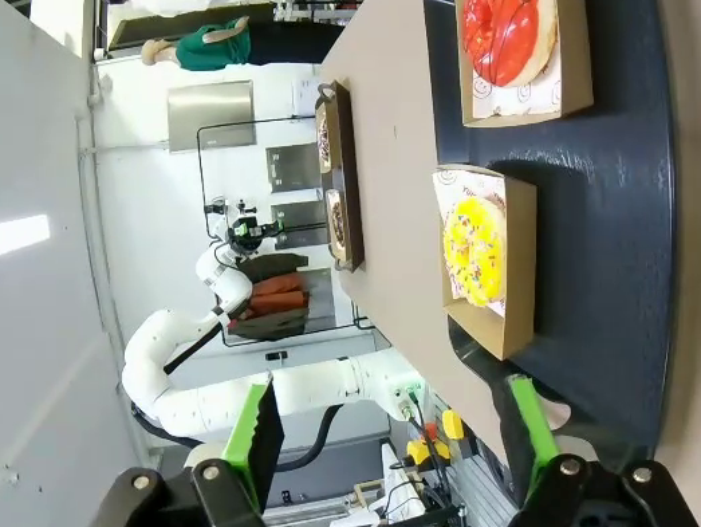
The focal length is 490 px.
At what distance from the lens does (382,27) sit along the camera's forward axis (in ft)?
2.152

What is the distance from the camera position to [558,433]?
0.315 metres

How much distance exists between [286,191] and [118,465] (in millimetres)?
2840

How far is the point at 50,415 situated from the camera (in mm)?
2586

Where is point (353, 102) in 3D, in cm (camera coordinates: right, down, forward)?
(0.3, -30.3, 88.6)

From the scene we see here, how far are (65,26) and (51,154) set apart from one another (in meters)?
1.192

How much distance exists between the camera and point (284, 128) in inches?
167.07

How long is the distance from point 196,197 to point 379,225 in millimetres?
3664

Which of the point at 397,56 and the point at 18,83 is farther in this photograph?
the point at 18,83

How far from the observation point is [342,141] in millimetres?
911

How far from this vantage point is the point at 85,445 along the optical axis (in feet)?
9.820

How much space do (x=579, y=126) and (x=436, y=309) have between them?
1.174 feet

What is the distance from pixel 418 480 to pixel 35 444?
2.390 m

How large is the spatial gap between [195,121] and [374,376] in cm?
362.4

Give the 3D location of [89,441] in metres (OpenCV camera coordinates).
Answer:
(-1.954, 1.312, 3.089)

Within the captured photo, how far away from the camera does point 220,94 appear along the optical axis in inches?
160.67

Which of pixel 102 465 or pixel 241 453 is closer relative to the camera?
pixel 241 453

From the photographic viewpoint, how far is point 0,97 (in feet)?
7.227

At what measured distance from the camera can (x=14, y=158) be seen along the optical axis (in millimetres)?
2418

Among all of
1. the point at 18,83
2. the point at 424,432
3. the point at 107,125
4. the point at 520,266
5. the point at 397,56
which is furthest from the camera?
the point at 107,125

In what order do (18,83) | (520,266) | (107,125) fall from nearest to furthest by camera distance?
(520,266)
(18,83)
(107,125)

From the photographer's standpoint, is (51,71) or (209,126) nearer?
(51,71)

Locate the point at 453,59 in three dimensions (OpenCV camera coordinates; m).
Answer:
(0.096, -0.194, 0.429)
